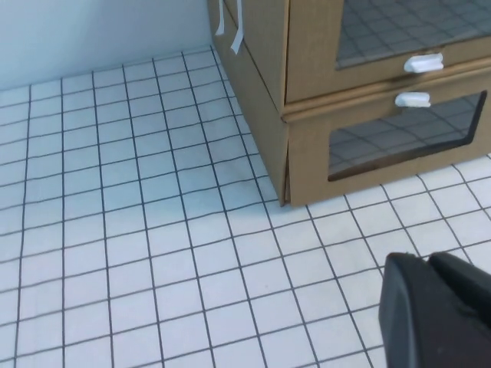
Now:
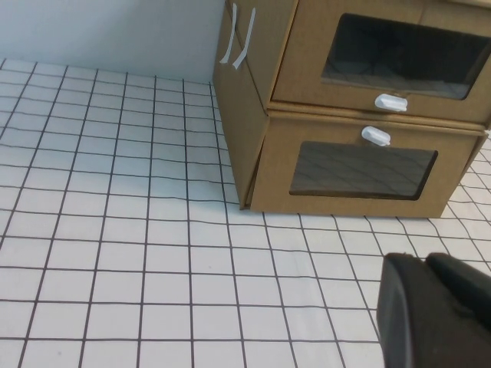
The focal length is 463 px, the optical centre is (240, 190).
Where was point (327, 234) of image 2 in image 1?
[379, 208]
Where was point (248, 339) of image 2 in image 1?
[323, 359]
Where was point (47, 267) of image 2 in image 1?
[112, 333]
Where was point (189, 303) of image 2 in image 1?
[256, 335]
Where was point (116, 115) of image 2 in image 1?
[128, 127]
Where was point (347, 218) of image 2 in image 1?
[397, 182]
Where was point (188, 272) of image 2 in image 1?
[246, 299]
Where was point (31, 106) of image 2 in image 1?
[41, 144]
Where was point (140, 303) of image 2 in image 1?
[209, 348]
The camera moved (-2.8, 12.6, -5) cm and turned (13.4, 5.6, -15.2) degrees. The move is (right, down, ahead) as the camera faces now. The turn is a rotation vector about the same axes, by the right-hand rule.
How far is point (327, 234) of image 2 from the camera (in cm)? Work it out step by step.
Match in image 1: (379, 208)
Lens distortion: small
Without the rotation = (379, 208) rotated by (-13.4, -5.6, 15.2) degrees = (312, 348)
Disparity in y = 348 − 234 = 114 px
Pixels from centre = 348 − 190 = 158 px
Depth = (focal length × move down − pixels from centre × move ahead) ÷ disparity = (463 × 12.6 − 158 × (-5)) ÷ 114 = (5833.8 − (-790)) ÷ 114 = 6623.8 ÷ 114 = 58.1 cm
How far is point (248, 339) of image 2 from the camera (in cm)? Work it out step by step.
Match in image 1: (323, 359)
Lens distortion: small
Without the rotation = (323, 359) rotated by (-13.4, -5.6, 15.2) degrees = (217, 505)
Disparity in y = 505 − 339 = 166 px
Pixels from centre = 505 − 190 = 315 px
Depth = (focal length × move down − pixels from centre × move ahead) ÷ disparity = (463 × 12.6 − 315 × (-5)) ÷ 166 = (5833.8 − (-1575)) ÷ 166 = 7408.8 ÷ 166 = 44.6 cm
